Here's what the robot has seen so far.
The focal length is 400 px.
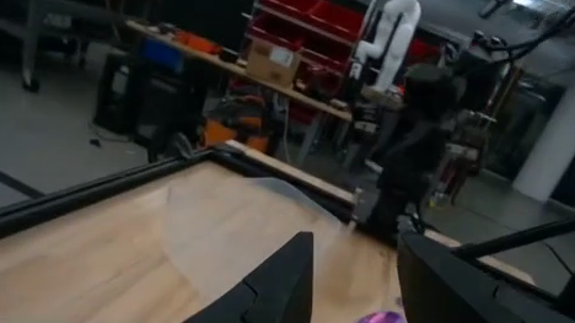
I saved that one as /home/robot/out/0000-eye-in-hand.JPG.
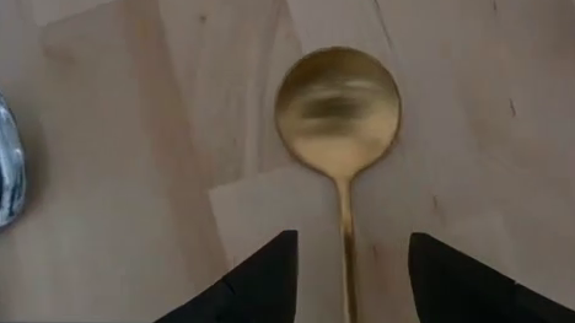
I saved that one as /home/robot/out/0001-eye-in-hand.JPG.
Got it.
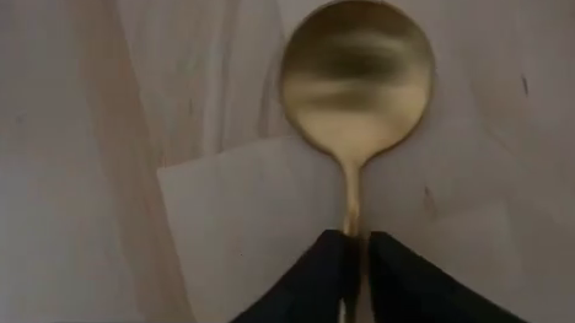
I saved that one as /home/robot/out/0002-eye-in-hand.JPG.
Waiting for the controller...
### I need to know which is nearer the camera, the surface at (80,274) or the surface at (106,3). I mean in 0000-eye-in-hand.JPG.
The surface at (80,274).

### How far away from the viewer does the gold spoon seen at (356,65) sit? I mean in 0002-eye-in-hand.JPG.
0.10 m.

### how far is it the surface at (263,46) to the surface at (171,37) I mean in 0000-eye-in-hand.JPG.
0.67 m.

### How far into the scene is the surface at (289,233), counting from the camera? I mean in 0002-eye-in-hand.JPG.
0.10 m.

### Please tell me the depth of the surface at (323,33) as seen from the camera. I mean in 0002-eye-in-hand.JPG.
0.10 m.

